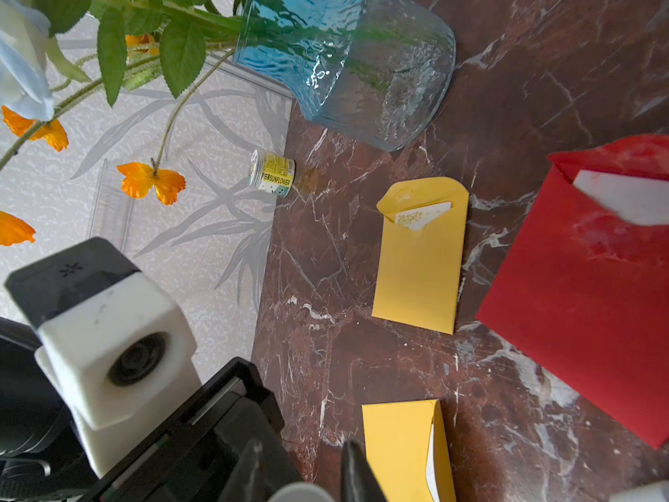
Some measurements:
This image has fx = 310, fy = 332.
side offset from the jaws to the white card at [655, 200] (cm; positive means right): +18
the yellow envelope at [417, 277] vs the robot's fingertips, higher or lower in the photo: higher
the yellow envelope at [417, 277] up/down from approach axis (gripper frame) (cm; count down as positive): +5
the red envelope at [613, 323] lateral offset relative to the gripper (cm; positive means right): +16
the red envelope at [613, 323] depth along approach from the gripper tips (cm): 7
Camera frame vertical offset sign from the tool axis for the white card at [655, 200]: up
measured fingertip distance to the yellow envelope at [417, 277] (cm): 24
